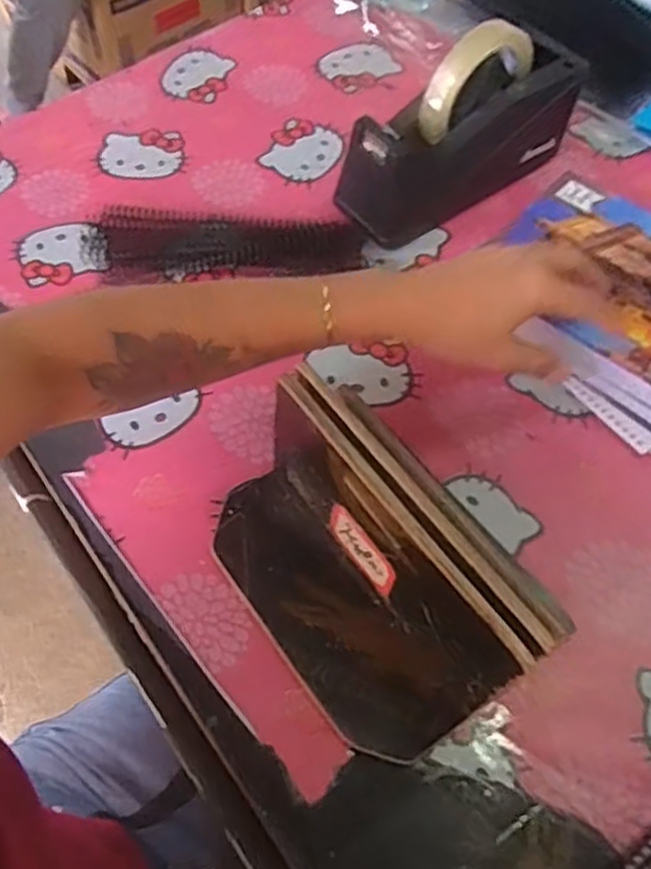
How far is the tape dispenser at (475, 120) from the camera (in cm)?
60.7
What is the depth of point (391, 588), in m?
0.371
